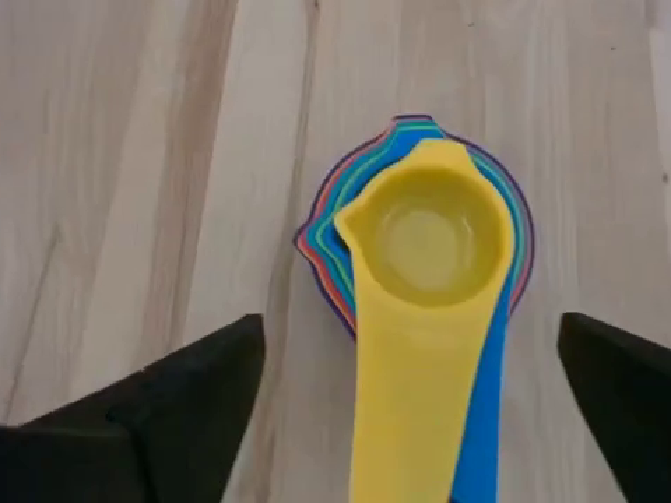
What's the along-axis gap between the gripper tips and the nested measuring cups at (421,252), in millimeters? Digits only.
51
